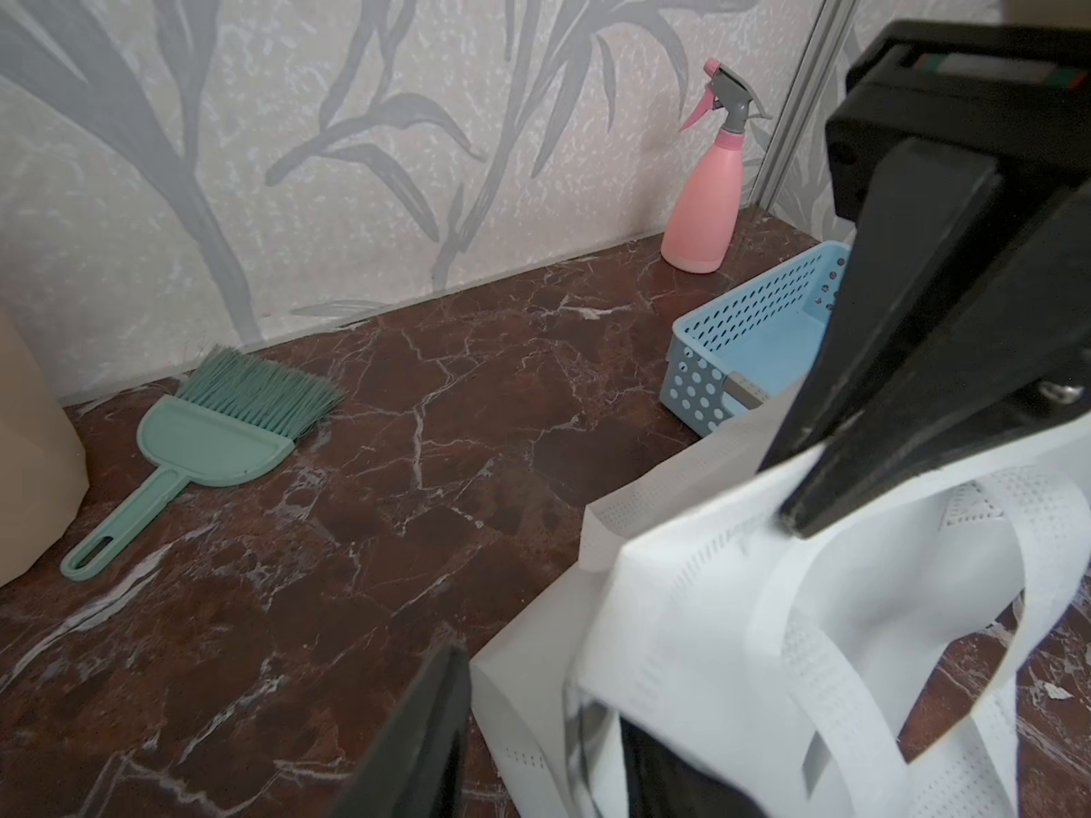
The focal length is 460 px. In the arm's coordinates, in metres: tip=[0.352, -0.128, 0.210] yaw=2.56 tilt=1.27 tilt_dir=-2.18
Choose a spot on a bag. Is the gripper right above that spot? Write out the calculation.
Bag: at (20, 495)
Where the gripper would land: (512, 808)
Offset right in the picture ≈ -0.295 m
Offset up in the picture ≈ 0.125 m
Picture right, in the arm's axes = (cos(yaw), sin(yaw)) = (cos(2.56), sin(2.56)) = (-0.836, 0.549)
Picture up, in the arm's axes = (-sin(yaw), cos(yaw)) = (-0.549, -0.836)
Move = offset right × picture right + offset up × picture up = -0.295 × (-0.836, 0.549) + 0.125 × (-0.549, -0.836) = (0.178, -0.266) m
Target = tip + move = (0.352, -0.128) + (0.178, -0.266) = (0.530, -0.394) m
Length of the move = √(0.178² + (-0.266)²) = 0.320 m
Lined up (within 0.02 m)? 0.320 ≥ 0.02, so no
